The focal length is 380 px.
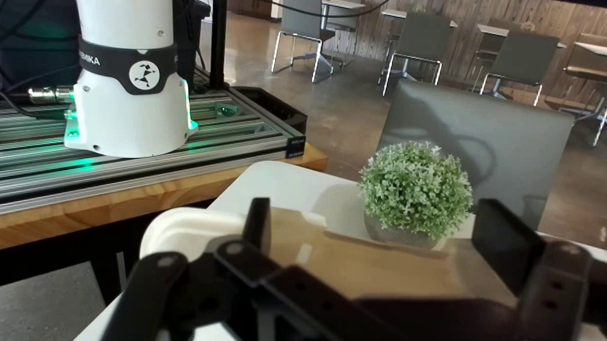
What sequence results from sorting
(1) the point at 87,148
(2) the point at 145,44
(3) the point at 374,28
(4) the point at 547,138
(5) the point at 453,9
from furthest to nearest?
(3) the point at 374,28
(5) the point at 453,9
(4) the point at 547,138
(1) the point at 87,148
(2) the point at 145,44

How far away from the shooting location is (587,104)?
171.64 inches

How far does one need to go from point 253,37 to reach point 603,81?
4.363 m

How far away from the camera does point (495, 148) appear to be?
89.0 cm

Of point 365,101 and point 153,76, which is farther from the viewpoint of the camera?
point 365,101

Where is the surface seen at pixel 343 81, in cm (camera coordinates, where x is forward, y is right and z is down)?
(425.3, 44.0, -99.6)

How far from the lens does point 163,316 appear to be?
86mm

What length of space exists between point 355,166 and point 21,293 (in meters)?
1.847

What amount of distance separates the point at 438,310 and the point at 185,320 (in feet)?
0.230

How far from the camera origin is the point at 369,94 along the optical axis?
394.8 cm

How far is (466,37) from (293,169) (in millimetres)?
4840

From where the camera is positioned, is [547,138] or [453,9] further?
[453,9]

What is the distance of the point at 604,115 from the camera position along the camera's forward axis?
151.47 inches

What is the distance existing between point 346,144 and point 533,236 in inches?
105.07

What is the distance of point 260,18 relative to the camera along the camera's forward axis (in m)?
6.956

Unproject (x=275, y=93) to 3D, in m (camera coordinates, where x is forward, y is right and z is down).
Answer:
(3.585, -0.268, -0.725)

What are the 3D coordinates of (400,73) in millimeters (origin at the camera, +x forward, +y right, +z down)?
(4562, 1162, -1165)

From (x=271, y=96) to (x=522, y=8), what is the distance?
4.636m

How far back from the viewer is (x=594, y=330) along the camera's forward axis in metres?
0.381

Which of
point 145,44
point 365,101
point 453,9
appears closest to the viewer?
point 145,44

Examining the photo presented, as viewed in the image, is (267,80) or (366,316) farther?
(267,80)

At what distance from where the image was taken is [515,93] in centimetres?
389.7

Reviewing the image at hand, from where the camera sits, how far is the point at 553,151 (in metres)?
0.865
